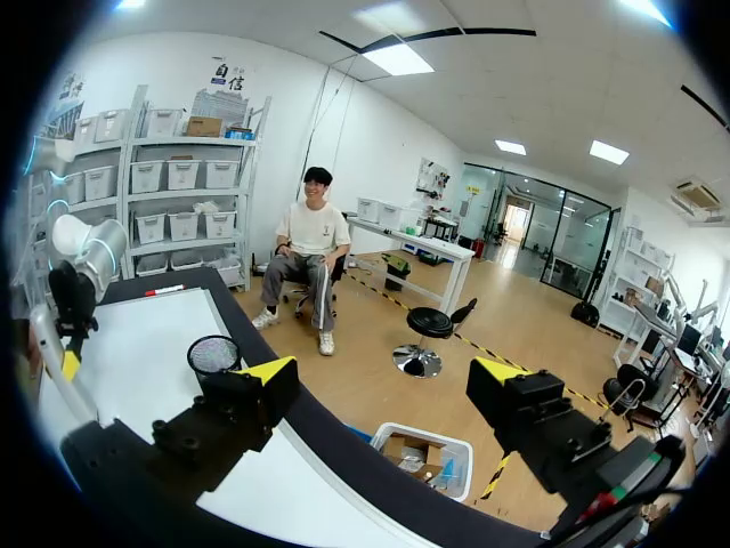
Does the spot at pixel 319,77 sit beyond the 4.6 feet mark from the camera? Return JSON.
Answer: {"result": true}
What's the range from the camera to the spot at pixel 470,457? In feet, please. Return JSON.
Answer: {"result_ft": 2.4}
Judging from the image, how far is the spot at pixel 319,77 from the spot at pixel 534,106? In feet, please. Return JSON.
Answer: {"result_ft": 9.1}
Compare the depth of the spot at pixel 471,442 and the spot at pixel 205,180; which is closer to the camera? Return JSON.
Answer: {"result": "spot at pixel 471,442"}
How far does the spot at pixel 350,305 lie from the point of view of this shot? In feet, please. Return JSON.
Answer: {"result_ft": 7.7}
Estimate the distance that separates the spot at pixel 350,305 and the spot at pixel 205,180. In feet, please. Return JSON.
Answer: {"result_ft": 5.8}
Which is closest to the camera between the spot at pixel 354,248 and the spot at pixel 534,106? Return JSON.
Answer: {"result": "spot at pixel 534,106"}
